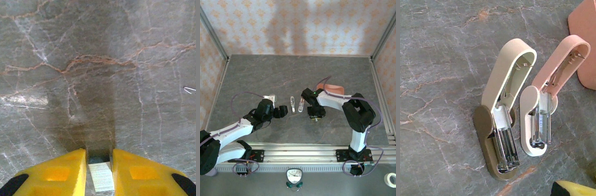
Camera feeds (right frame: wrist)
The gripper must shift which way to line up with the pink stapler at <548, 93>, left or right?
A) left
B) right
B

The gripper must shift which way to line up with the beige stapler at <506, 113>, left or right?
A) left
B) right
B

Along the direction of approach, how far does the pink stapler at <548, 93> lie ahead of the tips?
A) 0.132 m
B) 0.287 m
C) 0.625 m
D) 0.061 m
A

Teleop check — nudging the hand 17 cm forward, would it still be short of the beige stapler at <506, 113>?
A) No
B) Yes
A

